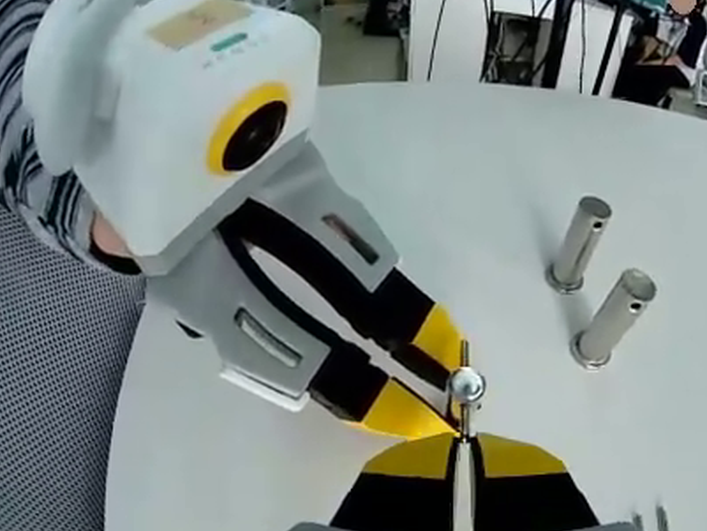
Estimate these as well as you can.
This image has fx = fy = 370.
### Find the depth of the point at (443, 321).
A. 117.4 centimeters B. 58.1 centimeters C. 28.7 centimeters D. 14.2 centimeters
D

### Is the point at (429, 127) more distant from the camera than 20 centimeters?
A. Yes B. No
A

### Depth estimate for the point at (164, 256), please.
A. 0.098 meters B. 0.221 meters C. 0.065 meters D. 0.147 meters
A

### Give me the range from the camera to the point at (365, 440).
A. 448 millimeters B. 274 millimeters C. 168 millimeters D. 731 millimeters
C

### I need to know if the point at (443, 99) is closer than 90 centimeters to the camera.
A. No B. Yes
B

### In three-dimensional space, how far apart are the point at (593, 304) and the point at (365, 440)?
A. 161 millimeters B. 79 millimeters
A

